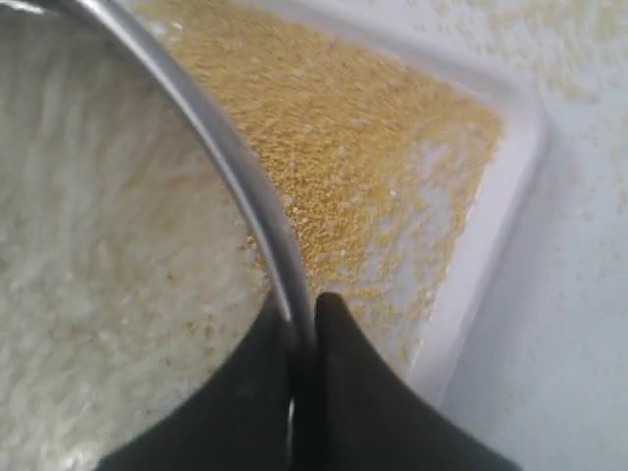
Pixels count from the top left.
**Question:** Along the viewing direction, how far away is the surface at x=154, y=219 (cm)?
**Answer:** 12.7 cm

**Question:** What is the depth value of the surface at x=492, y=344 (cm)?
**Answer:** 22.0 cm

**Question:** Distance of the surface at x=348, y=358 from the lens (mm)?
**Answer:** 91 mm

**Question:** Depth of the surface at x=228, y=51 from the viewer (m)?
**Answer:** 0.217 m

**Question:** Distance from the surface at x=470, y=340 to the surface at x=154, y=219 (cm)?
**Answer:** 15.6 cm

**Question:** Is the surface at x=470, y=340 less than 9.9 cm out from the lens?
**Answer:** No

